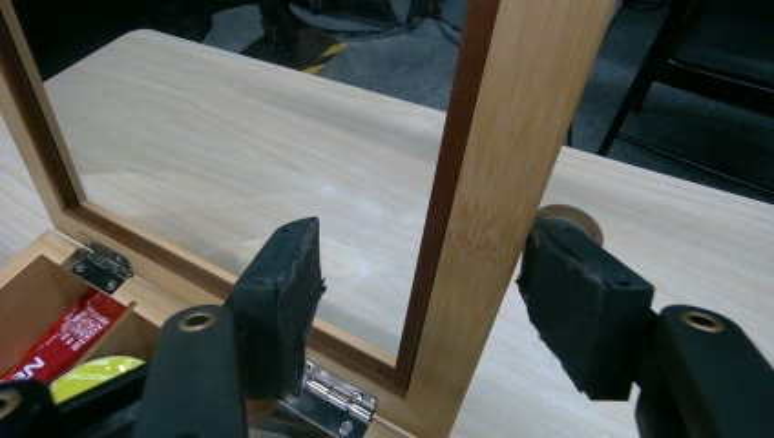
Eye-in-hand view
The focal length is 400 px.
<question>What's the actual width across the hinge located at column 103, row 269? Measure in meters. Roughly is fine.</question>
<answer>About 0.02 meters across.</answer>
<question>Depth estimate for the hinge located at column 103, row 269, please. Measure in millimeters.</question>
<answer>197 millimeters or so.</answer>
